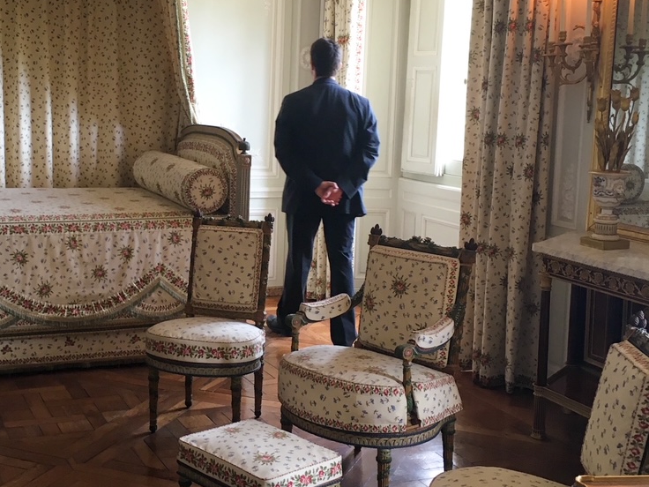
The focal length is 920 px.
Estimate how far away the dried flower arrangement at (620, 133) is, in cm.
385.0
